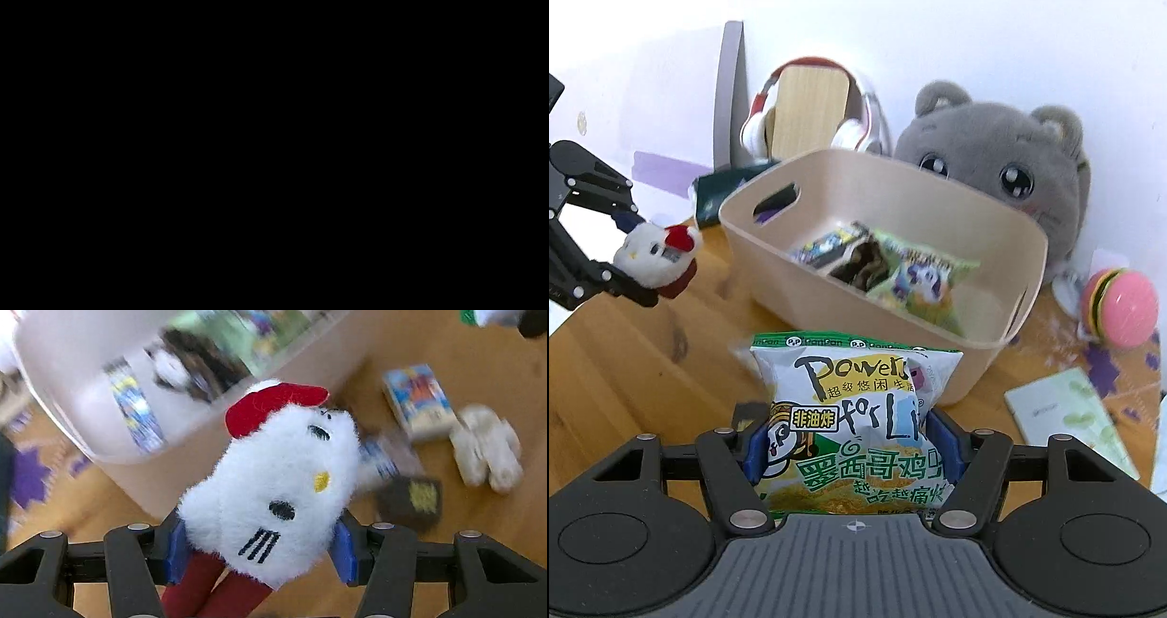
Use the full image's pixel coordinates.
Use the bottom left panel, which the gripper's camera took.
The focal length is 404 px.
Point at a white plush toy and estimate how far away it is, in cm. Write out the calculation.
Location: (279, 485)
Endpoints: (199, 482), (325, 551)
Apparent span = √((325 - 199)² + (551 - 482)²) = 144 px
Real span ≈ 4.7 cm
Depth = focal length × real span / apparent span = 404 × 4.7 / 144 = 13.2 cm
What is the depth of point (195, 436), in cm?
22.2
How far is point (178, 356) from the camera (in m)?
0.337
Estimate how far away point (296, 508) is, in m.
0.122
